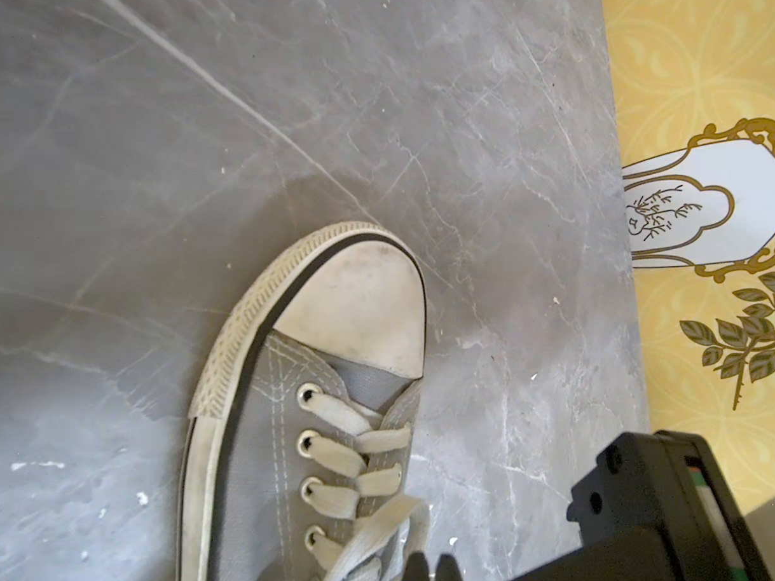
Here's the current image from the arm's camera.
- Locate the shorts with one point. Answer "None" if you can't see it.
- None
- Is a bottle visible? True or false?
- false
